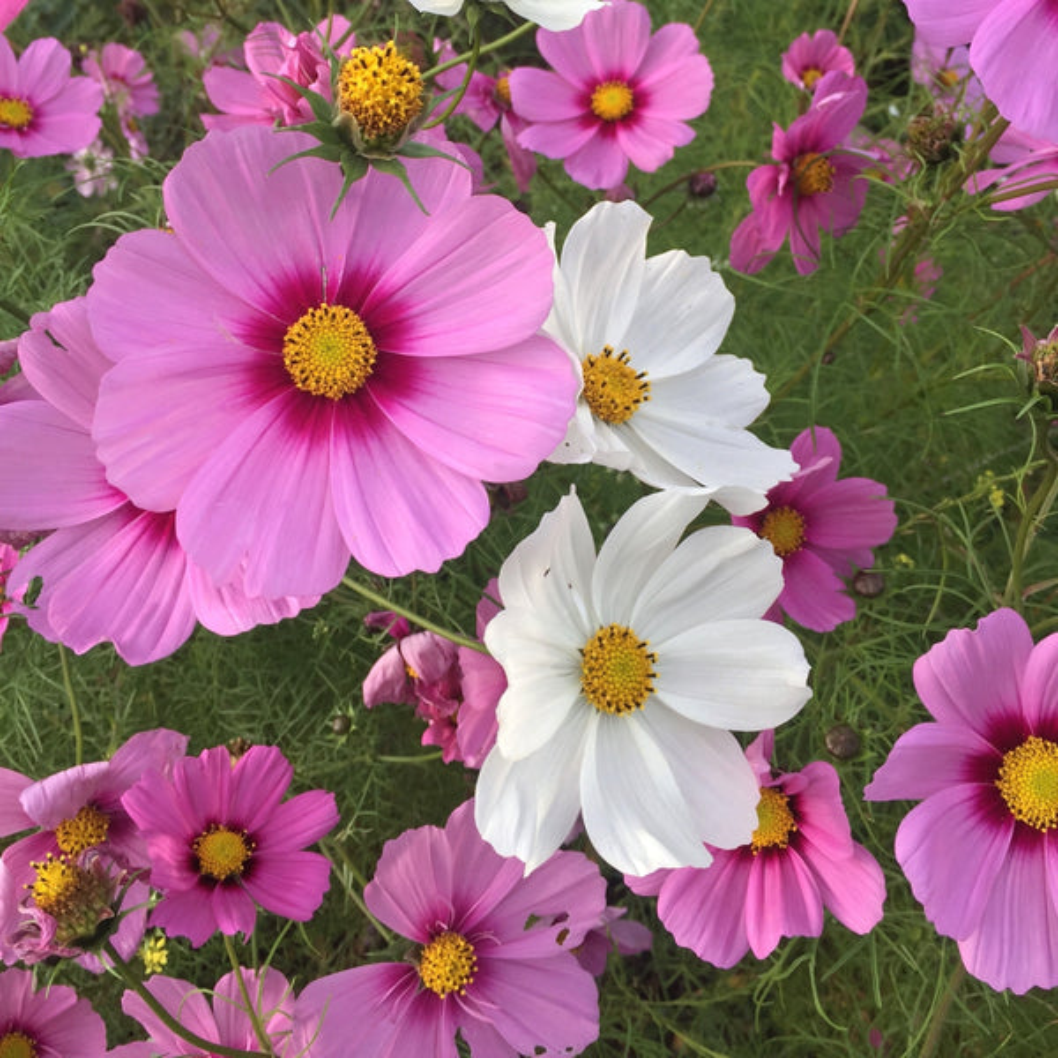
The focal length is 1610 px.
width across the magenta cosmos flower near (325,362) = 79mm
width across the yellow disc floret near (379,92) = 15mm
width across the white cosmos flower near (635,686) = 70mm
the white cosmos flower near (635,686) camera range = 305mm
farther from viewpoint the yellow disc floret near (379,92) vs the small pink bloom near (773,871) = the small pink bloom
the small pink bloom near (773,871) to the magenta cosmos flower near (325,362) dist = 162mm
